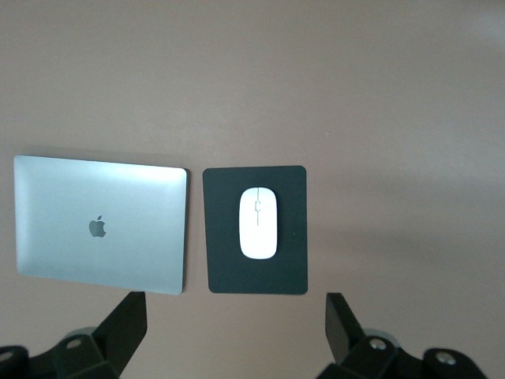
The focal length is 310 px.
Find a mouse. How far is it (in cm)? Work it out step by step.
Pixel: (258, 200)
Opposite edges: (258, 187), (258, 259)
Apparent size = 259 - 187 = 72 px
Real size ≈ 11.4 cm
Depth = focal length * real size / apparent size = 310 * 11.4 / 72 = 49.1 cm
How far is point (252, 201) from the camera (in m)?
0.474
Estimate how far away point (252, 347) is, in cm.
51.3
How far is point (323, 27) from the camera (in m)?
0.446
